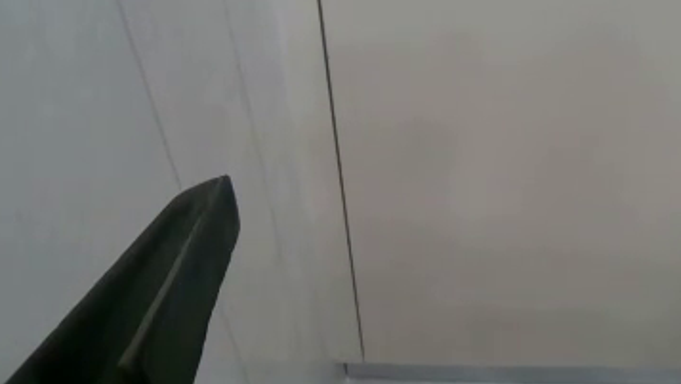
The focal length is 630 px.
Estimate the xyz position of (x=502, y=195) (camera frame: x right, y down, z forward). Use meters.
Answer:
(0.147, 0.003, 0.549)

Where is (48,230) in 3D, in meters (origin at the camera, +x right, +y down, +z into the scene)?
(-0.095, 0.013, 0.217)

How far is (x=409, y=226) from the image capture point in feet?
1.942

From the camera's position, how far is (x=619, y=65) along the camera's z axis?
44.7cm

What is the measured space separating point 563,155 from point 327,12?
22.6 centimetres

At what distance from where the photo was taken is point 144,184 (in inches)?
10.99

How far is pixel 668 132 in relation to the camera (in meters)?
0.476

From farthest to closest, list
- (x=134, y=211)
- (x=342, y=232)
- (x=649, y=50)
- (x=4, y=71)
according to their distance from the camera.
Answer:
(x=342, y=232) > (x=649, y=50) > (x=134, y=211) > (x=4, y=71)

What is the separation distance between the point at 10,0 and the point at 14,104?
0.097 ft

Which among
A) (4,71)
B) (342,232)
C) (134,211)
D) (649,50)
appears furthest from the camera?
(342,232)

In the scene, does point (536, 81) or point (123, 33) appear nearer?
point (123, 33)

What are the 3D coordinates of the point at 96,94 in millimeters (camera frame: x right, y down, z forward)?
(-88, -35, 242)

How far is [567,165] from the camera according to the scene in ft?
1.689

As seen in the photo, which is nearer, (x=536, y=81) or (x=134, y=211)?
(x=134, y=211)

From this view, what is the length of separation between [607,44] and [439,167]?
17.2 cm

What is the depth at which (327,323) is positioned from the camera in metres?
0.701

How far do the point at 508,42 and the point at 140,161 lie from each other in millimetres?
290

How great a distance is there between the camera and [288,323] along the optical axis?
0.544 metres

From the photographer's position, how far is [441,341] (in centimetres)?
70.1

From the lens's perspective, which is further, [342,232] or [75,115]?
[342,232]

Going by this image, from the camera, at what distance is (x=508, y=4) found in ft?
1.425

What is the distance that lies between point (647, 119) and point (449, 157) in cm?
16.5

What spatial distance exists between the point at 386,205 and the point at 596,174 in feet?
0.626
